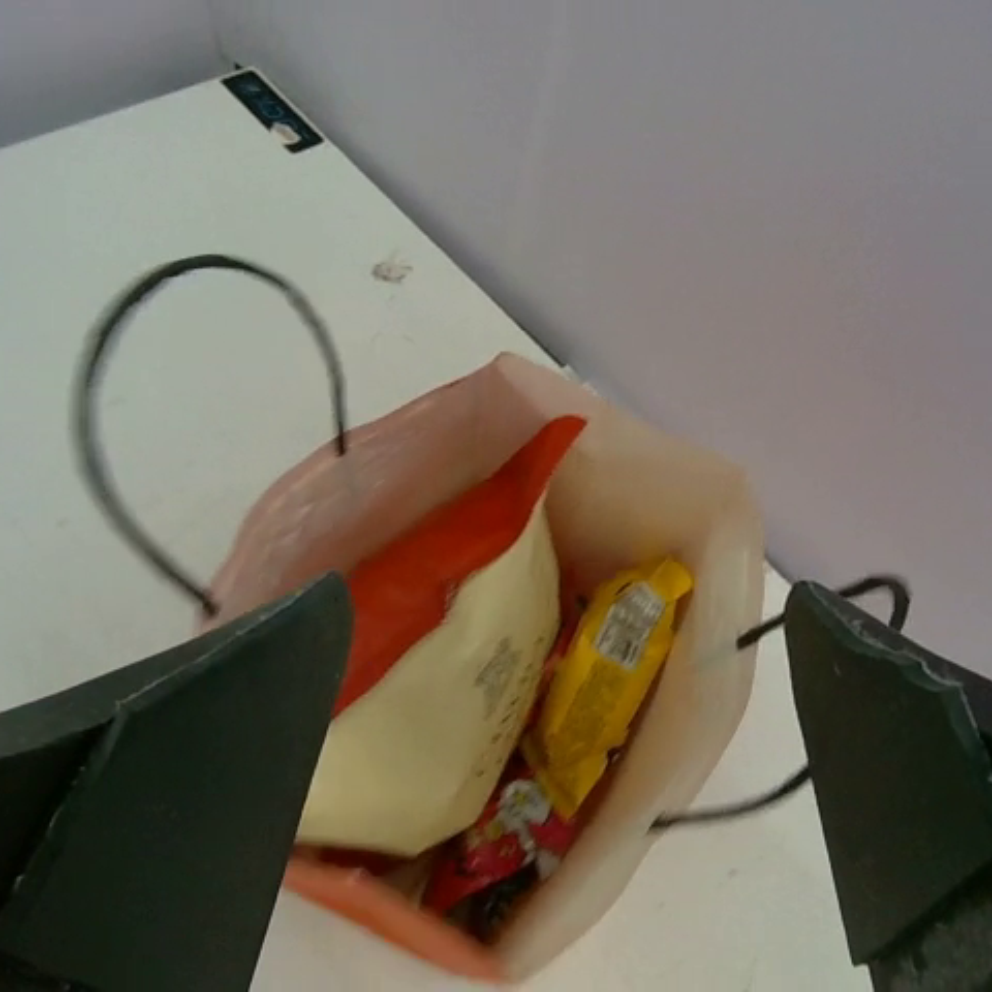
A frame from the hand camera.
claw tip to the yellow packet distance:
231 mm
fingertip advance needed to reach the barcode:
113 mm
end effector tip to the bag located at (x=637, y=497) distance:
209 mm
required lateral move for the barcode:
right
